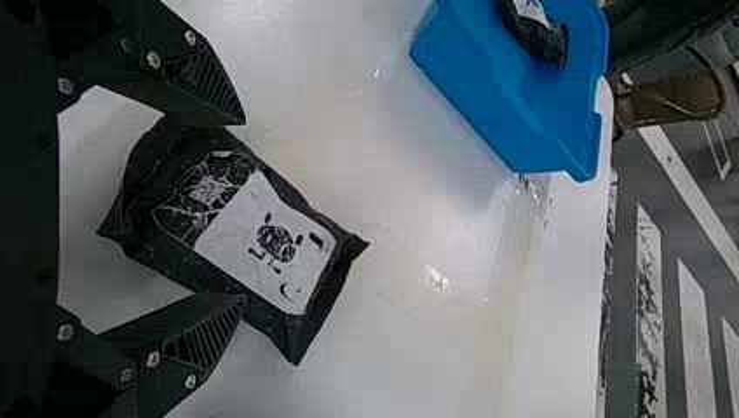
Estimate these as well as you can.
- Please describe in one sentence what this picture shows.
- A black gripper is positioned around a black packet with a white label on a white surface, with a blue container holding another dark item nearby and a striped floor visible to the right.
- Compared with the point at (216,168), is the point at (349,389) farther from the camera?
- yes
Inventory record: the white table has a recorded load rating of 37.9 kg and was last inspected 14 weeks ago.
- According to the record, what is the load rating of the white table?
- 37.9 kg
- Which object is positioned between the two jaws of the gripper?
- A black packet with a white label
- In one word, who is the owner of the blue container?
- Unknown
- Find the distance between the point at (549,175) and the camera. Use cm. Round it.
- 48 cm
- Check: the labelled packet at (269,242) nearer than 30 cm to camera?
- yes
